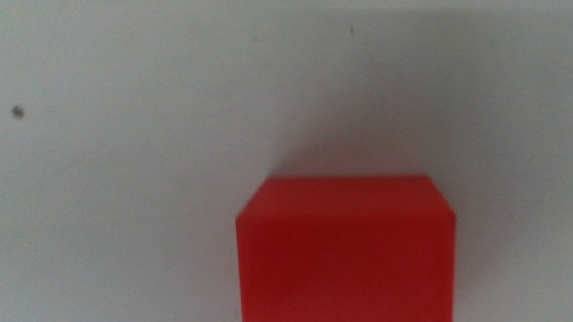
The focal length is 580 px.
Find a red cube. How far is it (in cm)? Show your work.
Pixel: (348, 295)
Endpoints: (241, 297), (452, 294)
Span in the image = sqrt((452 - 241)^2 + (297 - 294)^2) = 211 px
Real span ≈ 5.1 cm
Depth = focal length * real span / span in the image = 580 * 5.1 / 211 = 14.0 cm
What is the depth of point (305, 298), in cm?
13.9
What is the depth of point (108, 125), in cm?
17.1
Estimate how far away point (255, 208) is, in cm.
14.3
